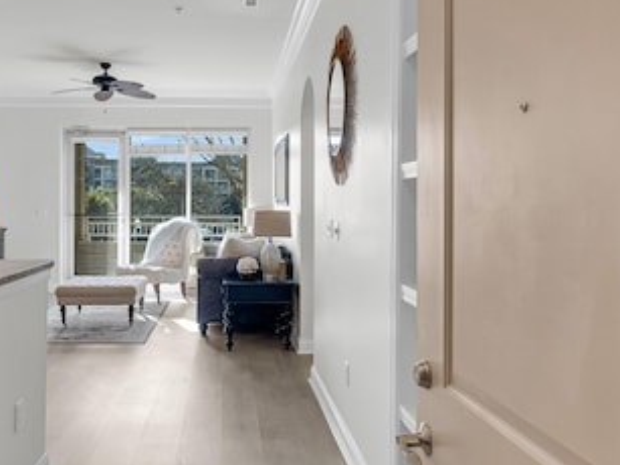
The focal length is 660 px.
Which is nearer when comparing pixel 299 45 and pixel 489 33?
pixel 489 33

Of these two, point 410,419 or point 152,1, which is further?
point 152,1

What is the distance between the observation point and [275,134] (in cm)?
777

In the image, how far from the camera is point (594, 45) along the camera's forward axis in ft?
2.26

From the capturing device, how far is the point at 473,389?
0.98m

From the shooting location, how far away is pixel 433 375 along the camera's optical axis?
1099mm

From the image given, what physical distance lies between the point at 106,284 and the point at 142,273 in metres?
1.24

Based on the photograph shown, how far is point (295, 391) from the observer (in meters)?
4.27

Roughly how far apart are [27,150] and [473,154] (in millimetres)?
8286

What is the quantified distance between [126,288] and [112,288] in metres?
0.13

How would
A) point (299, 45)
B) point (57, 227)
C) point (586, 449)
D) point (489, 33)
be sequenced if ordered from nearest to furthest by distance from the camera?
point (586, 449) → point (489, 33) → point (299, 45) → point (57, 227)

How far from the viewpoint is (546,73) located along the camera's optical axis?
30.4 inches

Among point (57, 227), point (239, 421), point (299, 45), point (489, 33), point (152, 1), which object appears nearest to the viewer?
point (489, 33)

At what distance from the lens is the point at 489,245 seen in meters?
0.92

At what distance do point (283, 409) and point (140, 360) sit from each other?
1523 millimetres

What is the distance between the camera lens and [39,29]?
5215 millimetres

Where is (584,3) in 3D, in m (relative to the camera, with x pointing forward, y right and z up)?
(0.70, 0.28, 0.24)

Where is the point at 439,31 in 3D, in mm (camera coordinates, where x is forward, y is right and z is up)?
(1081, 205, 327)

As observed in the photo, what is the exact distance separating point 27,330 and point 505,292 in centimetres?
218

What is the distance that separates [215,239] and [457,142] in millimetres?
7729

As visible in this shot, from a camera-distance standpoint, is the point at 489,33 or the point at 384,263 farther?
the point at 384,263

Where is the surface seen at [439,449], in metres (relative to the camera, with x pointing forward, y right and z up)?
(1.08, 0.20, -0.34)

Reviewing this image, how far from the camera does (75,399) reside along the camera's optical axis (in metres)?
3.92
